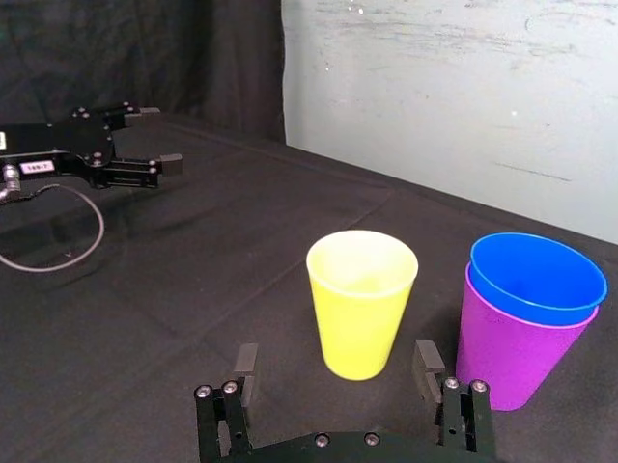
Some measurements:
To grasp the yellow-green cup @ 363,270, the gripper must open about 0.055m.
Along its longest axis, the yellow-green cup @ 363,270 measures 0.093m.
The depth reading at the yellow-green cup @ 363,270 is 0.254m.
